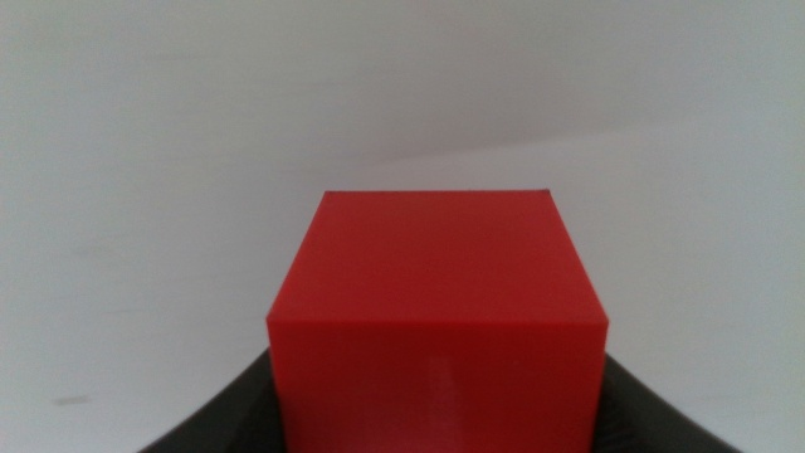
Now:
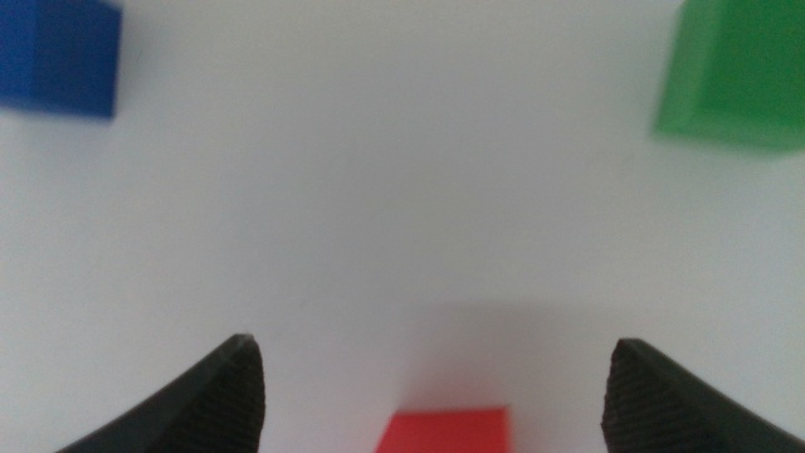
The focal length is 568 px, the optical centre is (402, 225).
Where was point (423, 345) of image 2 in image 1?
out of view
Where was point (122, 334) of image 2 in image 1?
out of view
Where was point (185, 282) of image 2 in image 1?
out of view
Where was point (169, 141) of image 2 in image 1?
out of view
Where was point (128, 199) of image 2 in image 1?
out of view
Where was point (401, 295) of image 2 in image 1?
out of view
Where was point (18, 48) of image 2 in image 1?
out of view
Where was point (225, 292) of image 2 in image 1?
out of view
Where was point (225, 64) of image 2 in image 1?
out of view
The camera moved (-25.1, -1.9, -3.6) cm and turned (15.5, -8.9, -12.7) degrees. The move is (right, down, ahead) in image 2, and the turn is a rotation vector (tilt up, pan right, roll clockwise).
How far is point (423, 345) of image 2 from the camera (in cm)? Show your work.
In image 1: out of view, so can't triangulate
Depth by eye ≈ 24.8 cm
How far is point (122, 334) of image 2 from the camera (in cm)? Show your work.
In image 1: out of view, so can't triangulate
Depth by eye ≈ 26.5 cm
